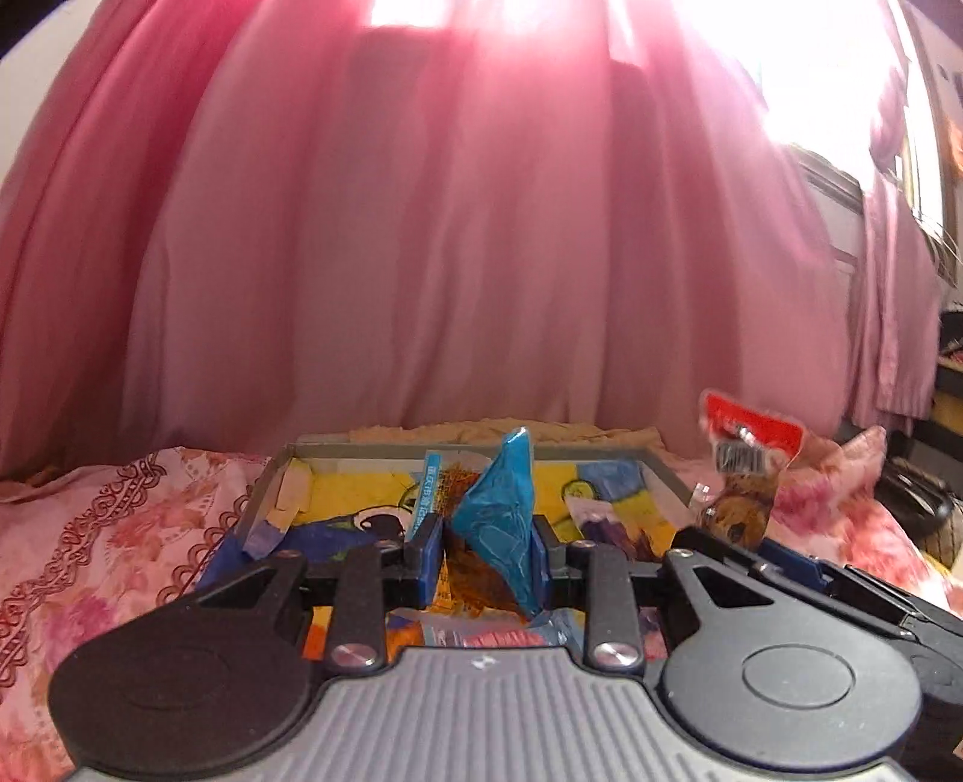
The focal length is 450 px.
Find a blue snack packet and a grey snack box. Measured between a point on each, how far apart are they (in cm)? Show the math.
Blue snack packet: pixel (500, 518), depth ≈ 13.4 cm
Grey snack box: pixel (374, 449), depth ≈ 40.3 cm
Offset across the image ≈ 10.7 cm
Depth offset = 40.3 - 13.4 = 26.9 cm
Straight-line distance = √(offset across the image² + depth offset²) = √(10.7² + 26.9²) = 28.9 cm
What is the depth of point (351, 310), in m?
0.51
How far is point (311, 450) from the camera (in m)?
0.39
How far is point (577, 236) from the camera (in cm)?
47.1
